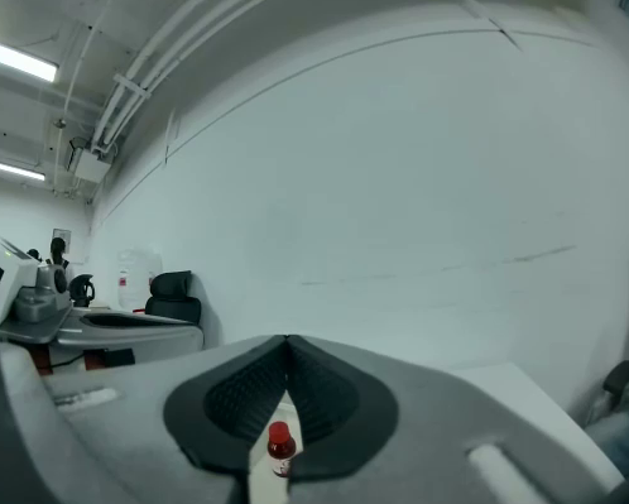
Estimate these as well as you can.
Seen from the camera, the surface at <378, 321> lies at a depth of 60.3 cm.
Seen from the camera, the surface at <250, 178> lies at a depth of 84.2 cm.
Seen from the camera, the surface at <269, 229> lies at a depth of 78.0 cm.
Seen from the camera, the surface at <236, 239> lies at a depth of 84.2 cm.
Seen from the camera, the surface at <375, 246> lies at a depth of 62.6 cm.
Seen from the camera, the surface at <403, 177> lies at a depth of 60.5 cm.
